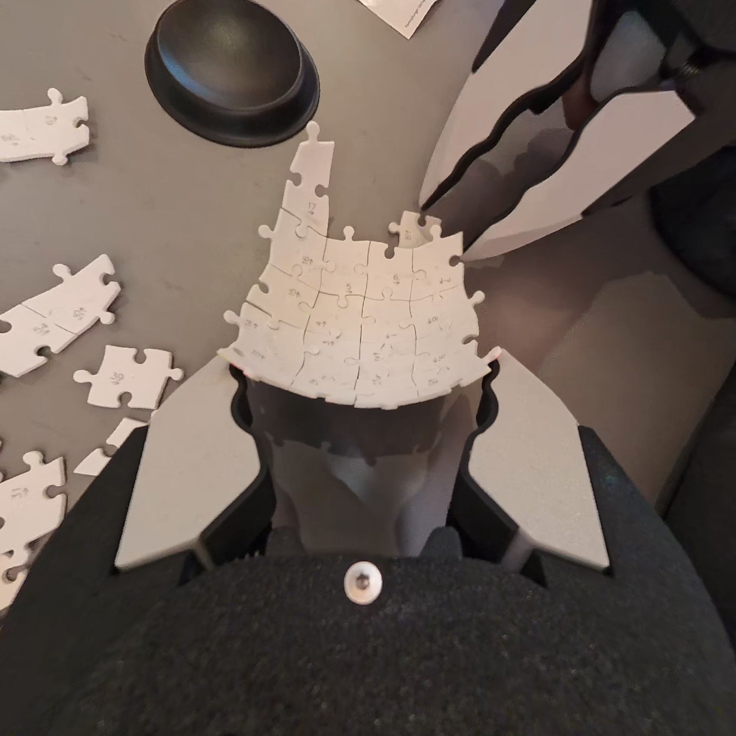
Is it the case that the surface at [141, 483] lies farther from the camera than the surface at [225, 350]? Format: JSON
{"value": false}
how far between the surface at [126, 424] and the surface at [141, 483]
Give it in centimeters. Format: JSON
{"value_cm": 8.7}
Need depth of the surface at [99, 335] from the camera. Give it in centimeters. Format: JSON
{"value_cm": 14.1}
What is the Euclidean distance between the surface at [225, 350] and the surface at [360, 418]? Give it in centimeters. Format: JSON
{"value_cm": 7.6}
